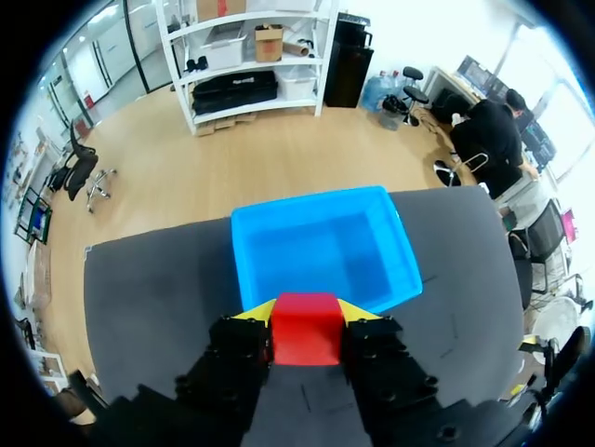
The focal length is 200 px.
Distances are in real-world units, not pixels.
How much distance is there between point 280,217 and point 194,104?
150.5 centimetres

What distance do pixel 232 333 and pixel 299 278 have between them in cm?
21.0

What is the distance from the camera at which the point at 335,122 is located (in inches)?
59.52

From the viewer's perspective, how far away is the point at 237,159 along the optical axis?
126.2 centimetres

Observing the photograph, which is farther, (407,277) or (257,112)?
(257,112)

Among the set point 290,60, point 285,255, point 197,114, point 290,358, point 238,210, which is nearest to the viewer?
point 290,358

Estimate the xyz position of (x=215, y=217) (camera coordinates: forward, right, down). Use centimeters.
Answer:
(107.4, -54.2, -6.1)

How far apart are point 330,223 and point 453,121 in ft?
6.687

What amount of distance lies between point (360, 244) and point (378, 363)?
26.0cm

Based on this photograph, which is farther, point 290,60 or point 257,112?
point 257,112

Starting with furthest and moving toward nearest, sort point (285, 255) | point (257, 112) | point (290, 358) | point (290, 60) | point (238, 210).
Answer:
point (257, 112) > point (290, 60) > point (285, 255) > point (238, 210) > point (290, 358)

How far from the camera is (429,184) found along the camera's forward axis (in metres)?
1.366

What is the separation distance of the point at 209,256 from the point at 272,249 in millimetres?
106

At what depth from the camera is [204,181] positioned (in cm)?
117.4

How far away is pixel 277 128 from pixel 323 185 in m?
0.649

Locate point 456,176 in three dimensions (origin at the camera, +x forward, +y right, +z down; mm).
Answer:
(1415, 1436, -489)

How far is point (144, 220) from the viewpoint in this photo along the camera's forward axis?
3.340ft

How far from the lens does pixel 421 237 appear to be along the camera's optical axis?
0.332 metres

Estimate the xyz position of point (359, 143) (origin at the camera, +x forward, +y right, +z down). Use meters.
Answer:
(1.435, 0.425, -0.674)

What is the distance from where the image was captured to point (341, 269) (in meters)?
0.292

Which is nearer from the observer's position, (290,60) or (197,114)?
(290,60)

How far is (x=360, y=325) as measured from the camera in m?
0.081

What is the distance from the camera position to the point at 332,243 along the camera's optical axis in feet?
1.006
